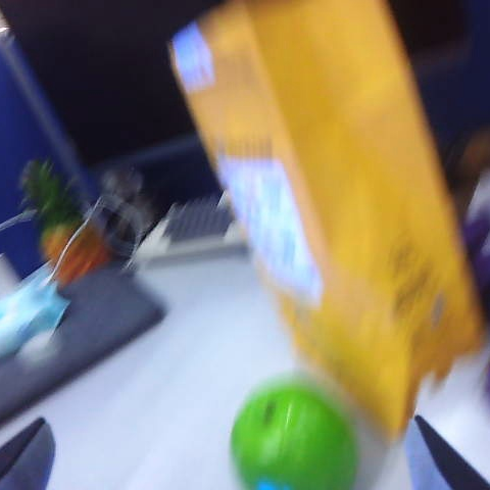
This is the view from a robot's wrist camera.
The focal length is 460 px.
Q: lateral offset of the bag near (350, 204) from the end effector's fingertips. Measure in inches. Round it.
2 inches to the right
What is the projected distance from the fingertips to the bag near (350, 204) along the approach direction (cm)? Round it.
18 centimetres
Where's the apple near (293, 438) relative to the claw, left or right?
right
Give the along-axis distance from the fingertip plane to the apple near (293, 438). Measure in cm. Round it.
11 centimetres
